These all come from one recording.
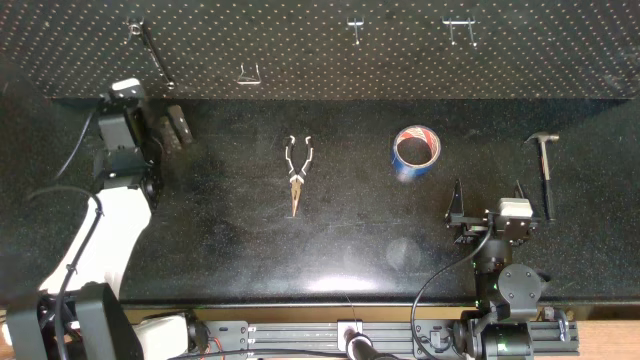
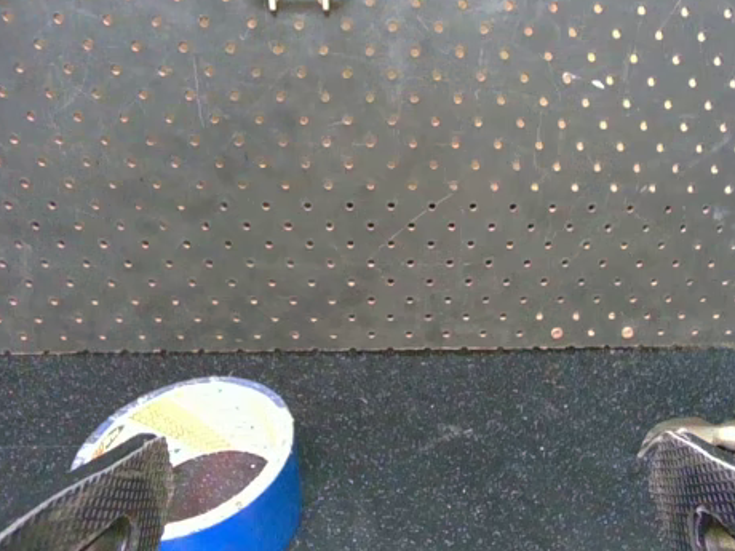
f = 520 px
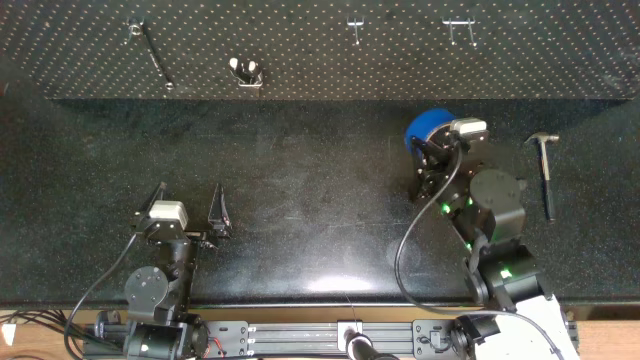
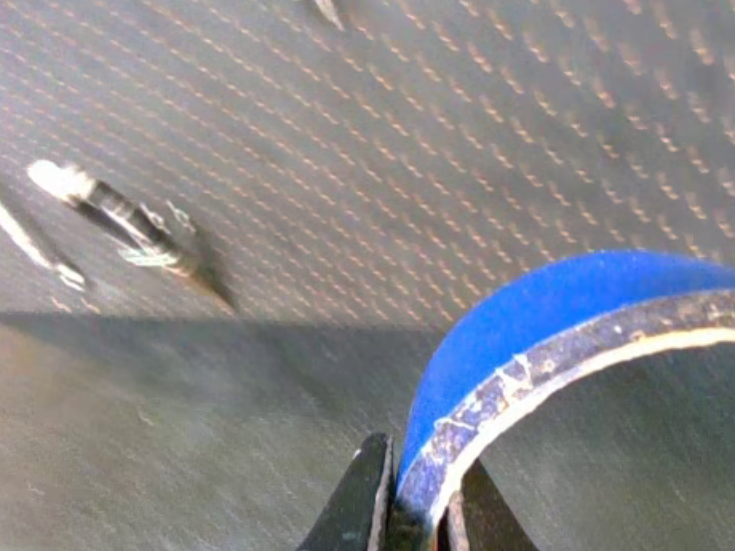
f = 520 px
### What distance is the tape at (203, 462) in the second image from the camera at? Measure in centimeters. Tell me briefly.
28.8 cm from the camera.

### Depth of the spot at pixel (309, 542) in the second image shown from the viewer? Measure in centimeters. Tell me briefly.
24.5 cm, roughly.

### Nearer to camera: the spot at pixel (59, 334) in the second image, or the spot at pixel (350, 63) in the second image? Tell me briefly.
The spot at pixel (350, 63) in the second image.

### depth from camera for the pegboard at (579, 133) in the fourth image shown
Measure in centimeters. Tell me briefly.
The depth is 23.9 cm.

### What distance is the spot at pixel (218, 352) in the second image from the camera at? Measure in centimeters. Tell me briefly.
About 36.8 cm.

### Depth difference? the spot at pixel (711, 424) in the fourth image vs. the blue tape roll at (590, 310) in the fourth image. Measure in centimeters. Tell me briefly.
The spot at pixel (711, 424) in the fourth image is 18.0 cm farther back.

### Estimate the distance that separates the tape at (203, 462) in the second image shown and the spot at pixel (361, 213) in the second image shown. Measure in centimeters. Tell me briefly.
16.8 cm

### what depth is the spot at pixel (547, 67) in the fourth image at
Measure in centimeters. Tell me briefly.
The depth is 22.5 cm.

